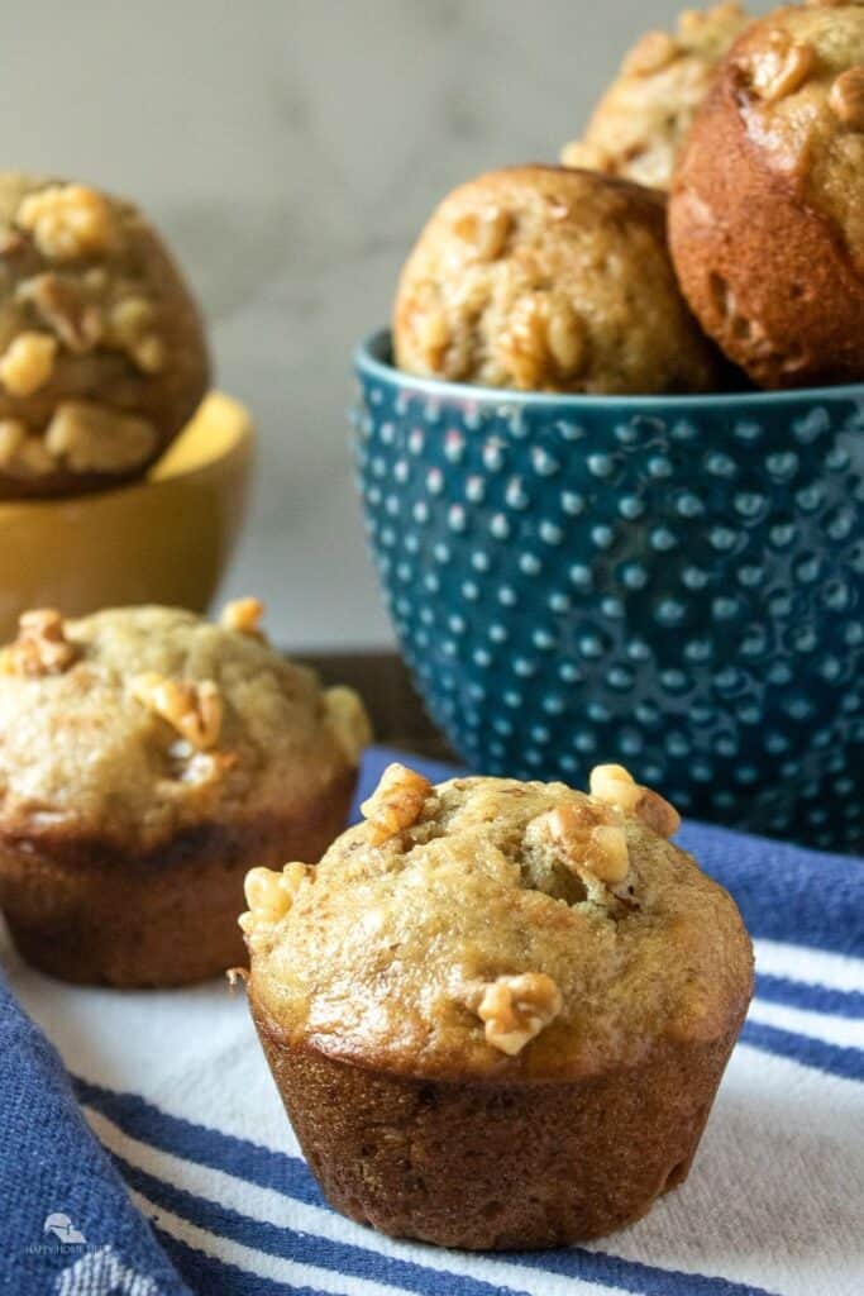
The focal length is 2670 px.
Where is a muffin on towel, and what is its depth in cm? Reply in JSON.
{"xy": [497, 1008], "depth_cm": 34.7}
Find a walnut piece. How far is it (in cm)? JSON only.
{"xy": [99, 438], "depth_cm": 49.3}
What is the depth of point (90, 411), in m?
0.49
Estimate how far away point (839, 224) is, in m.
0.40
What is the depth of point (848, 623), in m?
0.43
